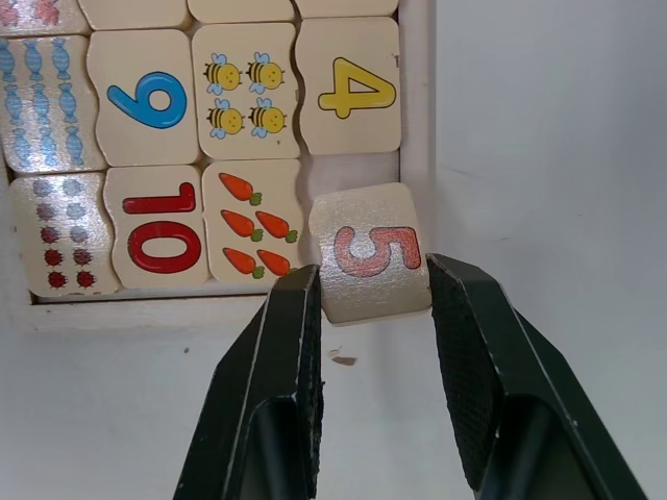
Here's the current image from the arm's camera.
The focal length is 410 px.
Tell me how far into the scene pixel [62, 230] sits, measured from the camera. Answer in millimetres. About 120 millimetres.
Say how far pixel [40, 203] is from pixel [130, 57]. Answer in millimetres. About 50 millimetres.
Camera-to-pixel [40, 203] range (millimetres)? About 118 millimetres.
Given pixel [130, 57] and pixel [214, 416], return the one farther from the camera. Pixel [130, 57].
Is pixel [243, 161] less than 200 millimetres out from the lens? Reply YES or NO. YES.
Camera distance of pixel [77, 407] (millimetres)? About 138 millimetres.
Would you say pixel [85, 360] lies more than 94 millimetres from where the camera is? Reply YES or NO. YES.
